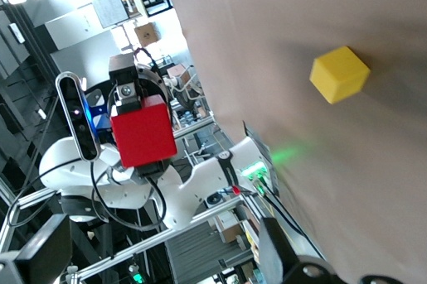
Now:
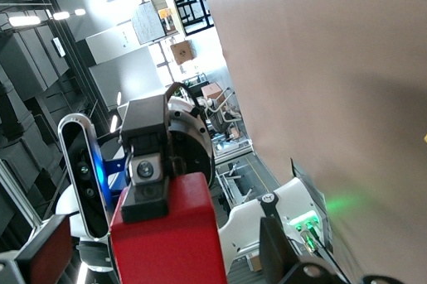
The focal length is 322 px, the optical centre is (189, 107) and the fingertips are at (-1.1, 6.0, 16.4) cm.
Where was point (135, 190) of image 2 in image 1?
[122, 101]
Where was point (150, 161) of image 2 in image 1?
[128, 85]
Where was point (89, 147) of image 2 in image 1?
[79, 95]
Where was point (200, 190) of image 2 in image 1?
[158, 100]
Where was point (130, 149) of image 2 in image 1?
[115, 81]
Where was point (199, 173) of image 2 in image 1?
[157, 95]
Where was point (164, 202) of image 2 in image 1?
[139, 103]
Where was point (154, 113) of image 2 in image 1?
[128, 61]
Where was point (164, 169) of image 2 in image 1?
[137, 91]
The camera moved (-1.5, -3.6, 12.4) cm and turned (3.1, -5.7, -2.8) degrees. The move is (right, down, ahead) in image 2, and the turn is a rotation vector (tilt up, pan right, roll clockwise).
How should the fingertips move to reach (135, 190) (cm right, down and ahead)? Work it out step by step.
In image 1: (122, 101)
Lens distortion: small
Without the rotation = (122, 101) rotated by (-3.1, 5.7, 2.8) degrees = (155, 116)
Shift in y = 116 - 190 = -74 px
Pixels from centre = 116 - 107 = 9 px
Depth = (focal length * move down - pixels from centre * move ahead) / shift = (322 * (-3.6) - 9 * 12.4) / (-74) = (-1159.2 - 111.6) / (-74) = -1270.8 / (-74) = 17.2 cm
Right of the camera = (x - centre x) * depth / focal length = (135 - 189) * 17.2 / 322 = -2.9 cm
Down from the camera = (y - centre y) * depth / focal length = (190 - 107) * 17.2 / 322 = 4.4 cm
From the fingertips = (right, down, depth) - fingertips = (-2.9, 4.4, 17.2) - (-1.1, 6.0, 16.4) = (-1.8, -1.6, 0.8) cm
Between the fingers? maybe
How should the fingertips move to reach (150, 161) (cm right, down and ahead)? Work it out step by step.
In image 1: (128, 85)
Lens distortion: small
Without the rotation = (128, 85) rotated by (-3.1, 5.7, 2.8) degrees = (161, 101)
Shift in y = 101 - 161 = -60 px
Pixels from centre = 101 - 107 = -6 px
Depth = (focal length * move down - pixels from centre * move ahead) / shift = (322 * (-3.6) - (-6) * 12.4) / (-60) = (-1159.2 - (-74.4)) / (-60) = -1084.8 / (-60) = 18.1 cm
Right of the camera = (x - centre x) * depth / focal length = (150 - 189) * 18.1 / 322 = -2.2 cm
Down from the camera = (y - centre y) * depth / focal length = (161 - 107) * 18.1 / 322 = 3.0 cm
From the fingertips = (right, down, depth) - fingertips = (-2.2, 3.0, 18.1) - (-1.1, 6.0, 16.4) = (-1.1, -3.0, 1.7) cm
Between the fingers? no
